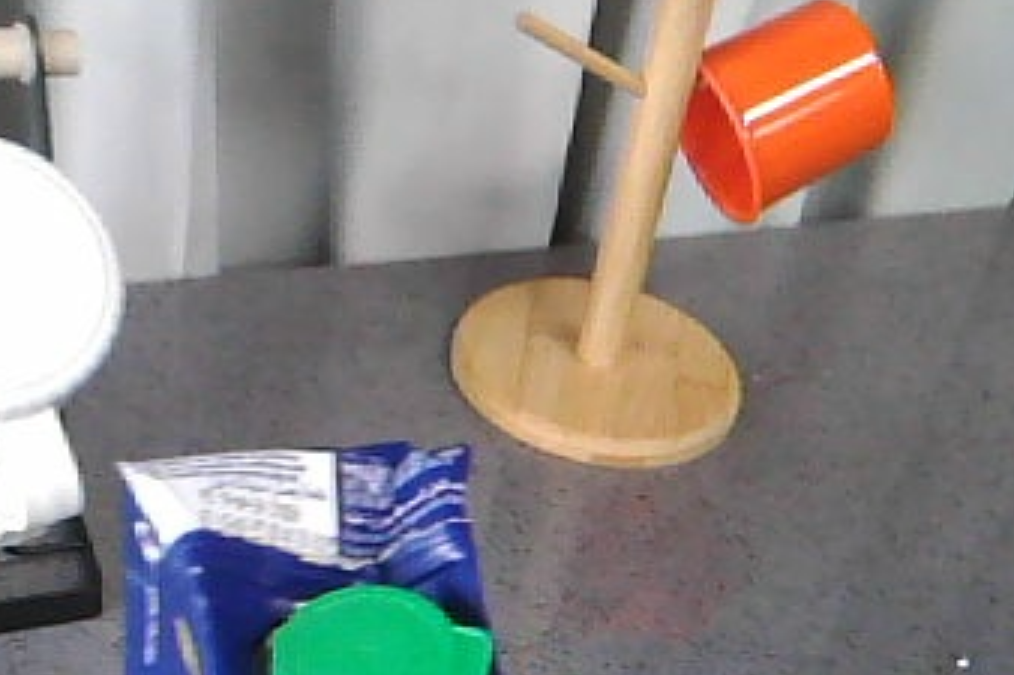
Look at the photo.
If the image's left-right axis were reversed, which side of the wooden mug tree would the orange mug be on: left or right?
Left
If the robot exchanged the positions of the orange mug and the wooden mug tree, would the wooden mug tree appear on the left or right of the orange mug?
Right
